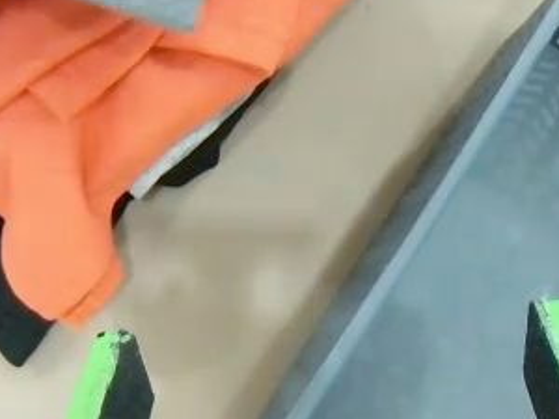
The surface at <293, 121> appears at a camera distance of 34.4 centimetres.
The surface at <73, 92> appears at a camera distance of 25.2 centimetres.
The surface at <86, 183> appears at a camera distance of 26.4 centimetres.
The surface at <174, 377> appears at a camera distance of 32.6 centimetres.
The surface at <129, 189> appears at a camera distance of 29.1 centimetres.
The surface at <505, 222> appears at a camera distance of 34.3 centimetres.
